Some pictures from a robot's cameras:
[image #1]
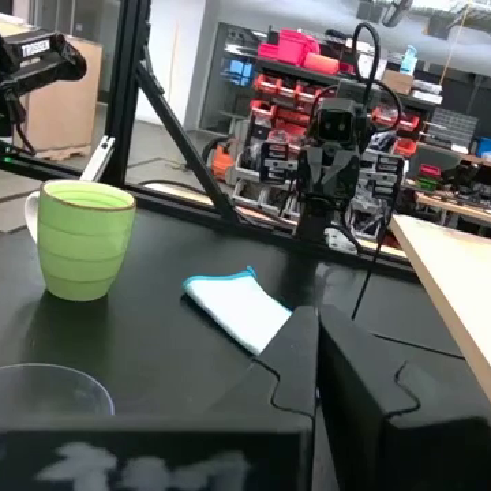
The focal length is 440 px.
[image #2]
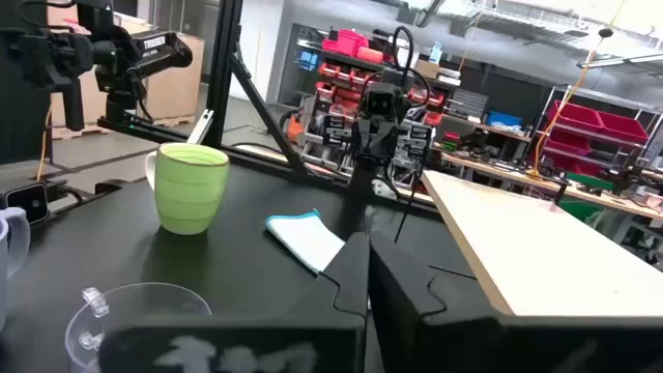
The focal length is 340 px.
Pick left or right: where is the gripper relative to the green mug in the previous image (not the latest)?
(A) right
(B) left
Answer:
(A) right
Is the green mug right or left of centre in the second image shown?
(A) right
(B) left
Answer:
(B) left
